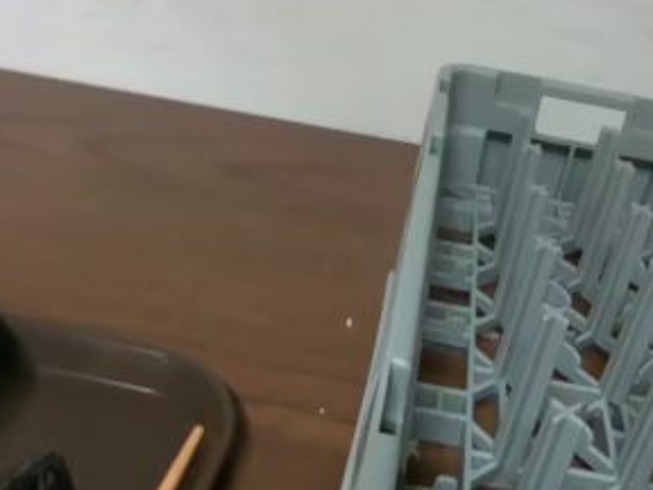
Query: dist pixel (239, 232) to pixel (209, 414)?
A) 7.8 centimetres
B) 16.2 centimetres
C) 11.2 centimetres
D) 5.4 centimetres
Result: B
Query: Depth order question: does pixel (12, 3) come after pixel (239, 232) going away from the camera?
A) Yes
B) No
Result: A
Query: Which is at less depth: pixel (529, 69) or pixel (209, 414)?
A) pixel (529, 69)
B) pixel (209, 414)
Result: B
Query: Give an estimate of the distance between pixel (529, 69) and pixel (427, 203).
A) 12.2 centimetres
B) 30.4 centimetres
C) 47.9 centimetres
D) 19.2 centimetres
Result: B
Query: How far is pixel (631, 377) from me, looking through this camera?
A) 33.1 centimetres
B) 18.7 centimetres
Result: A
